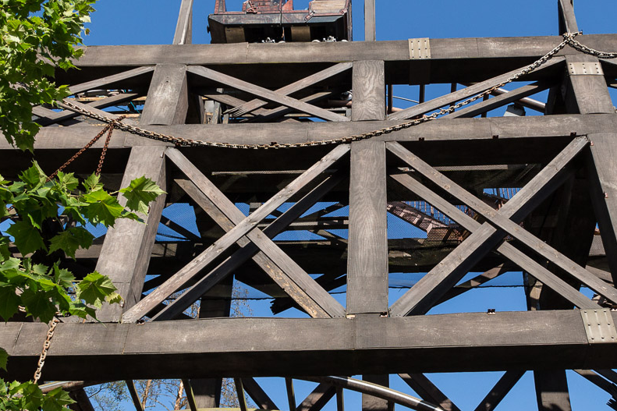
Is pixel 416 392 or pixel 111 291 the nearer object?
pixel 111 291

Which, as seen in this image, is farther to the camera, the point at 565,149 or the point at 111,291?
the point at 565,149

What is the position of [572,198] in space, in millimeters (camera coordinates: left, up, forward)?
(-3022, 82, 8276)

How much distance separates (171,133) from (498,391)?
541 cm

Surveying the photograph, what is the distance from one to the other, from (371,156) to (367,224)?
90 centimetres

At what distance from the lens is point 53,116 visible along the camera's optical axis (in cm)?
790

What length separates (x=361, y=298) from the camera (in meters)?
5.88

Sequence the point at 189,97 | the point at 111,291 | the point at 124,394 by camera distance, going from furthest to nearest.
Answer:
the point at 124,394, the point at 189,97, the point at 111,291

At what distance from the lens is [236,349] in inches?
221

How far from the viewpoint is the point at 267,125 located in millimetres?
7558

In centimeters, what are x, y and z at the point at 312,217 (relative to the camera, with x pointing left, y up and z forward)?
(-7, -18, 1089)

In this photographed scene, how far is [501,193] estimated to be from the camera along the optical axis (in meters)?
12.5

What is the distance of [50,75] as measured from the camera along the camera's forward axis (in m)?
6.43

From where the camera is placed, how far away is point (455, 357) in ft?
18.3

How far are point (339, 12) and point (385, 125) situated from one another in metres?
7.69

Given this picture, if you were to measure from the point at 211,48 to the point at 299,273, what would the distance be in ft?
10.7

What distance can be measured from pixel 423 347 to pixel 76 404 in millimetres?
4778

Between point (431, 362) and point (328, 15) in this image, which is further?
point (328, 15)

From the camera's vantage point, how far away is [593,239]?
9885 millimetres

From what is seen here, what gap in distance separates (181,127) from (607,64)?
4.58 metres

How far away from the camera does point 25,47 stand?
6.01 metres

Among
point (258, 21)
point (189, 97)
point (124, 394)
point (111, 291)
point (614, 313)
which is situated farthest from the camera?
point (124, 394)

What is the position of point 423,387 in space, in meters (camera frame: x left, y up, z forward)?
(-1.48, -2.32, 9.24)
